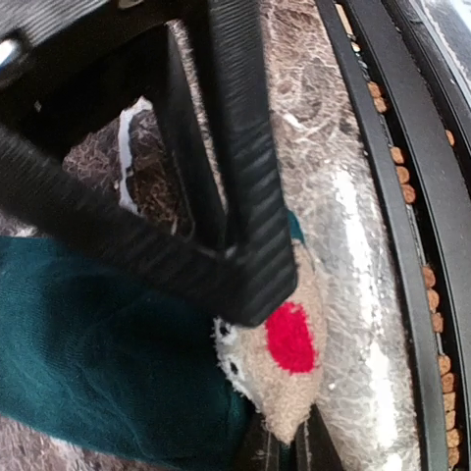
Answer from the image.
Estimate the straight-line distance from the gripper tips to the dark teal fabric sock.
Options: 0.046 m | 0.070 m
0.070 m
